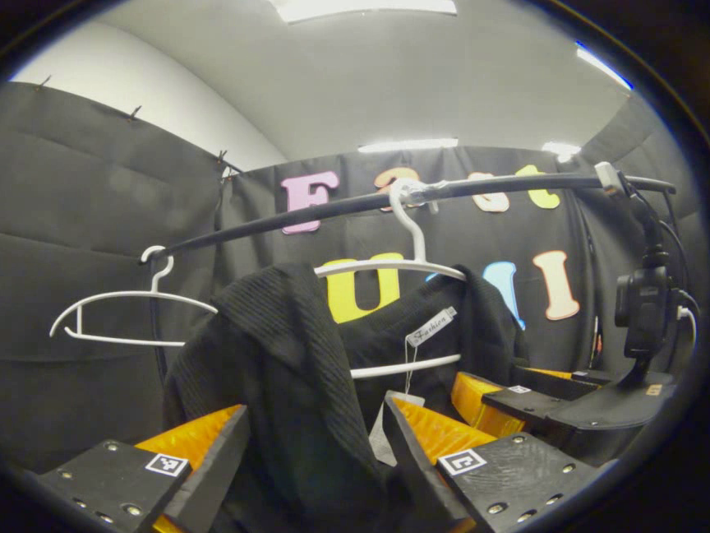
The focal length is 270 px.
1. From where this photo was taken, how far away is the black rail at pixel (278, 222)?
Approx. 0.323 m
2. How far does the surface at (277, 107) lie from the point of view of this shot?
Approx. 2.164 m
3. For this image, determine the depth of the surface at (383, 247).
Approx. 1.166 m
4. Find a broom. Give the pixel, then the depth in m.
I can't find the broom in this picture.
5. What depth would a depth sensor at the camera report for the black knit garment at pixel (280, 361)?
Approx. 0.149 m
